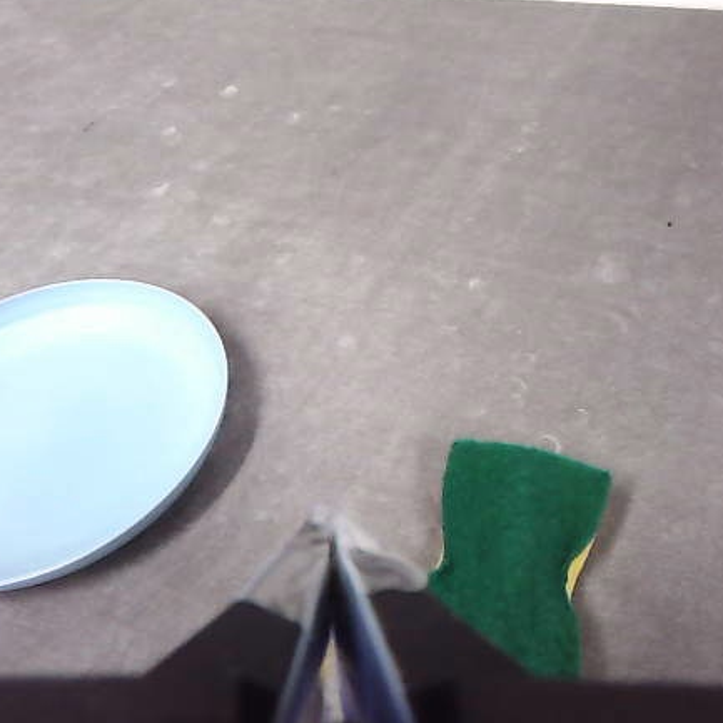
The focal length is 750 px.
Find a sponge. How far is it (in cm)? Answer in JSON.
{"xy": [523, 506], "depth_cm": 30.0}
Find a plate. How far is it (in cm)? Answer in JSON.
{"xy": [32, 438], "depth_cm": 40.4}
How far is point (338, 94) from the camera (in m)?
0.616
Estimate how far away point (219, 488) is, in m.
0.371
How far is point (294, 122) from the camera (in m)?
0.595
